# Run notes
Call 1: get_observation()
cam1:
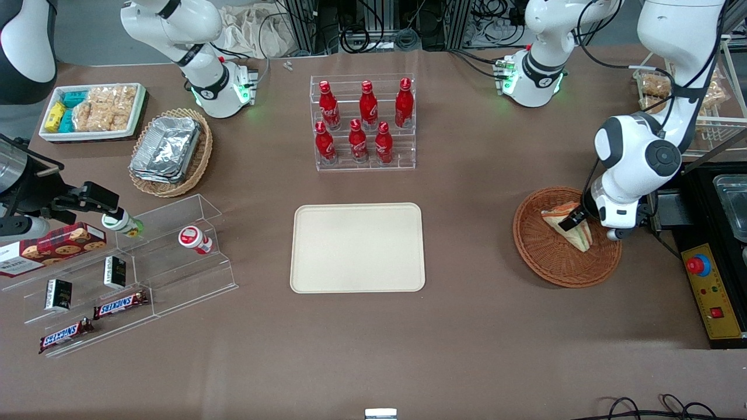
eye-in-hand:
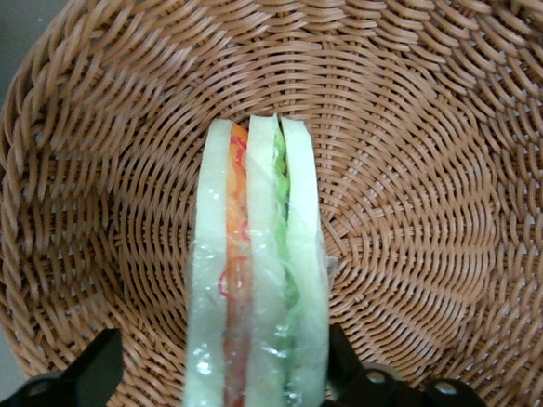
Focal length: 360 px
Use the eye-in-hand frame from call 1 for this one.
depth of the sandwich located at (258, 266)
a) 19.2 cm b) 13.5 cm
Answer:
b
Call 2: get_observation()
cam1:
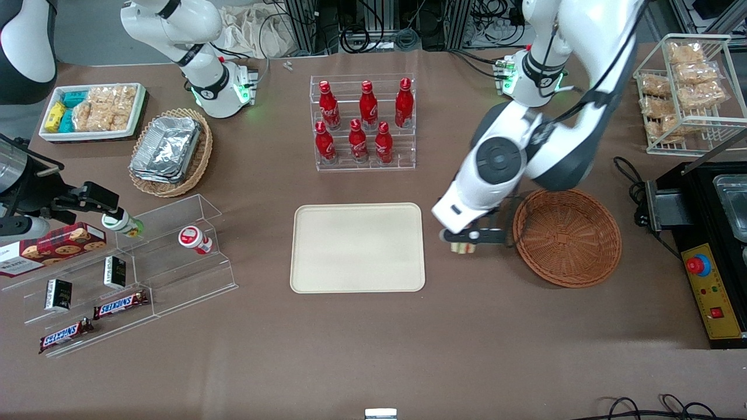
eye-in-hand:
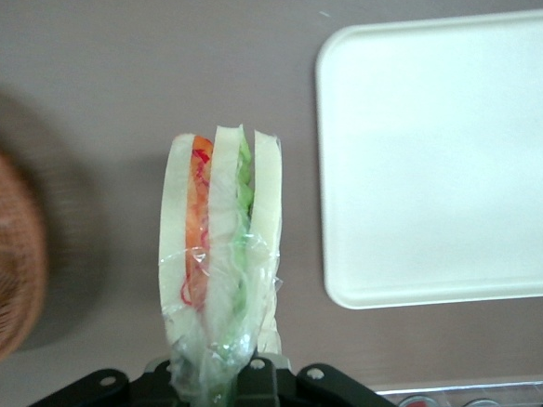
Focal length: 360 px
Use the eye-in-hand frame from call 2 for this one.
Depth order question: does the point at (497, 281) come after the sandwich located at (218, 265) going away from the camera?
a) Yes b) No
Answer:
a
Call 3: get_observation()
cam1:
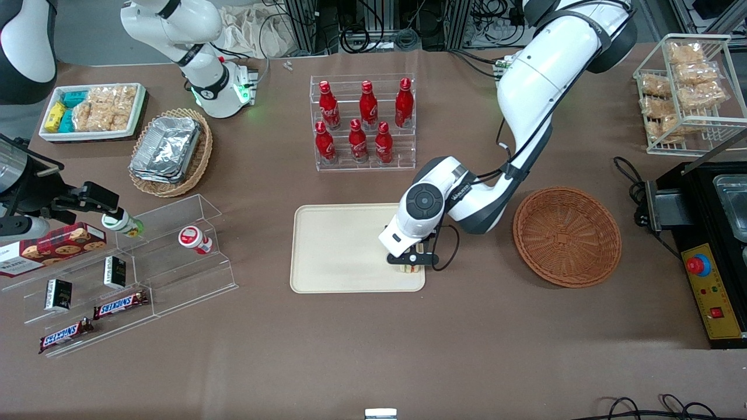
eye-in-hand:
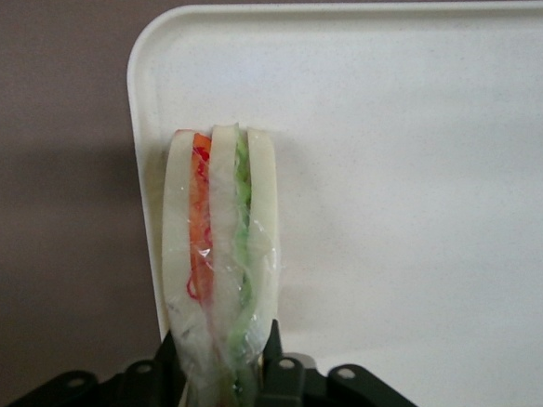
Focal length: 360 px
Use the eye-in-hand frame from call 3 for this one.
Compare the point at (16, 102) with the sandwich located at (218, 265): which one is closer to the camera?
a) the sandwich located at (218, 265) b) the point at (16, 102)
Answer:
a
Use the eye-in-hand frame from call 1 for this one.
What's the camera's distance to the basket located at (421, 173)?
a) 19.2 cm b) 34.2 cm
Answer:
a
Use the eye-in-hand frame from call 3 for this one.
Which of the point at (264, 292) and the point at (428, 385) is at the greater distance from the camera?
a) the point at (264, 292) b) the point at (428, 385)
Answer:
b
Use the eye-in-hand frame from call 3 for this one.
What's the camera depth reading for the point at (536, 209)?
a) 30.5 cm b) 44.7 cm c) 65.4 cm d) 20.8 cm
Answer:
d
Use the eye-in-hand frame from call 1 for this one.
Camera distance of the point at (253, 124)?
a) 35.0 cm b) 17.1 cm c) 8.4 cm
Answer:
b
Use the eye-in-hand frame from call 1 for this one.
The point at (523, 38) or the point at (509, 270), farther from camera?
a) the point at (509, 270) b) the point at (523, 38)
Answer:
a
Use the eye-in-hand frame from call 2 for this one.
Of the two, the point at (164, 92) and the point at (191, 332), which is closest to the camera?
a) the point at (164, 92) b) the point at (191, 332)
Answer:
b
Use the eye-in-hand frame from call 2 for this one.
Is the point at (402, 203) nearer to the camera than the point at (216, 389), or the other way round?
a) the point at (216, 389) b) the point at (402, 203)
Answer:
a
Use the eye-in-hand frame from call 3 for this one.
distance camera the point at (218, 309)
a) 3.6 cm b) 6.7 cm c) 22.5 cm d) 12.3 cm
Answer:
d
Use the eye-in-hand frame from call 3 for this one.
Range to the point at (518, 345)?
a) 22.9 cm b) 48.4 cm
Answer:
a
